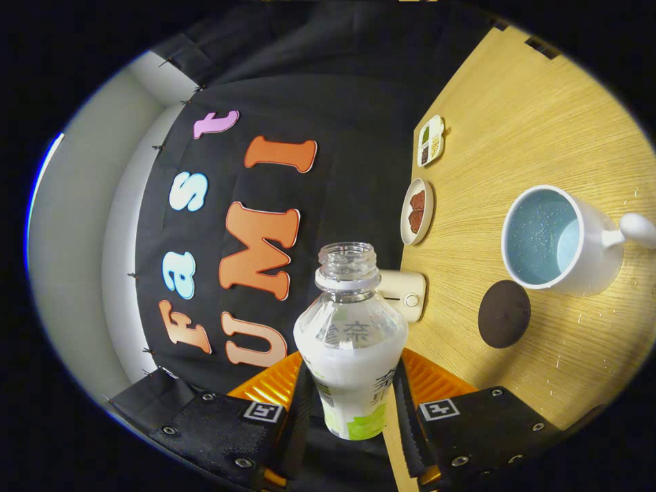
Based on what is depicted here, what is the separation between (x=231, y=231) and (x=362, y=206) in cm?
48.5

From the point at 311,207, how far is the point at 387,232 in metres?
0.28

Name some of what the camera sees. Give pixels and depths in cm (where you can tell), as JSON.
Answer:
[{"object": "white cup", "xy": [559, 239]}, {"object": "small divided dish", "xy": [431, 140], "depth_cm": 51.3}, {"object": "dark round coaster", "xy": [503, 313], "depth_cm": 19.9}, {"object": "bottle", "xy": [350, 342], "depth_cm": 9.1}, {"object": "round plate", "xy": [417, 211], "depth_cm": 57.8}, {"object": "rounded handle", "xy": [635, 230]}]

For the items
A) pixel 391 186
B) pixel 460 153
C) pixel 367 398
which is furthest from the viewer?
pixel 391 186

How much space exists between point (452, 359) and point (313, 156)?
82.6cm

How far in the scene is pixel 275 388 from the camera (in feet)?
0.29

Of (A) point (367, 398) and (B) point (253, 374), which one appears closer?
(A) point (367, 398)

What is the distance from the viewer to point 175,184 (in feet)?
2.75

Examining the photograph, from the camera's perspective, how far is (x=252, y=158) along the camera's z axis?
802 millimetres

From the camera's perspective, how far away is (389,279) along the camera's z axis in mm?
436

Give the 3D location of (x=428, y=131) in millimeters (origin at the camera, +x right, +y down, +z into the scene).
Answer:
(289, -401, 541)

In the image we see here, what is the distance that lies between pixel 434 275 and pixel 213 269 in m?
0.76

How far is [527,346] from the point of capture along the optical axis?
0.468 ft

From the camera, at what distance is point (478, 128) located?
0.963ft

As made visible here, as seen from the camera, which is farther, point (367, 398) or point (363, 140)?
point (363, 140)

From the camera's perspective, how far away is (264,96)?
0.82m

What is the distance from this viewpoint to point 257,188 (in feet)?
2.59

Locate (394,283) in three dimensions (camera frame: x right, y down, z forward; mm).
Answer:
(133, 86, 432)
